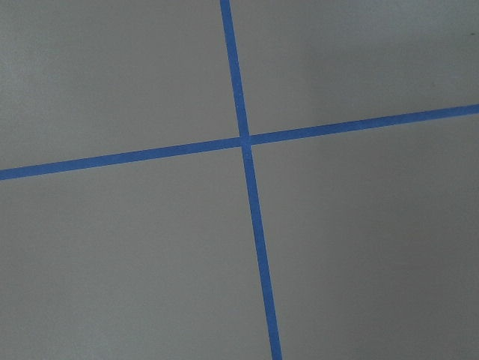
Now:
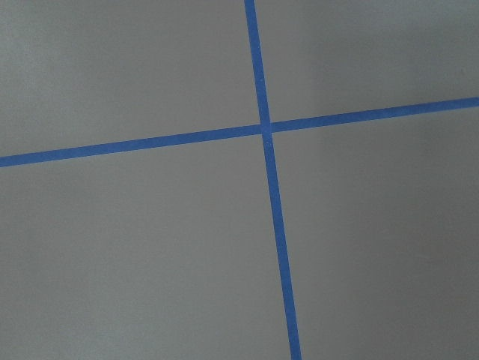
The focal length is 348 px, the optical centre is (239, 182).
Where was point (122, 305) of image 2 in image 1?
[105, 317]
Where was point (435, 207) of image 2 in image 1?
[410, 215]
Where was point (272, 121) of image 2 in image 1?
[251, 133]
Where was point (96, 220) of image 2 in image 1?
[79, 234]
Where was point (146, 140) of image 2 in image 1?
[127, 154]
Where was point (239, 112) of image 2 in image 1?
[219, 125]
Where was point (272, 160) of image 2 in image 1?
[252, 171]
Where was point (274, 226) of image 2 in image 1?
[254, 236]
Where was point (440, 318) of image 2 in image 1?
[417, 323]
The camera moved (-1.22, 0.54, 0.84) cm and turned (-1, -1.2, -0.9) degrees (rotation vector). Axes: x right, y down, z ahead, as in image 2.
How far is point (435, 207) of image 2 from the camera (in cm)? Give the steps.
Match in image 1: (410, 215)
Lens distortion: small
With the camera's turn undone = (410, 215) rotated by (1, 1.2, 0.9) degrees = (418, 212)
Parallax in x = 418 - 435 = -17 px
Pixels from centre = 418 - 239 = 179 px
Depth = (focal length * move right - pixels from centre * move ahead) / parallax = (348 * (-1.22) - 179 * 0.84) / (-17) = (-424.56 - 150.36) / (-17) = -574.92 / (-17) = 33.8 cm
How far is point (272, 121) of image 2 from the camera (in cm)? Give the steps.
Match in image 1: (251, 133)
Lens distortion: small
With the camera's turn undone = (251, 133) rotated by (1, 1.2, 0.9) degrees = (259, 127)
Parallax in x = 259 - 272 = -13 px
Pixels from centre = 259 - 239 = 20 px
Depth = (focal length * move right - pixels from centre * move ahead) / parallax = (348 * (-1.22) - 20 * 0.84) / (-13) = (-424.56 - 16.8) / (-13) = -441.36 / (-13) = 34.0 cm
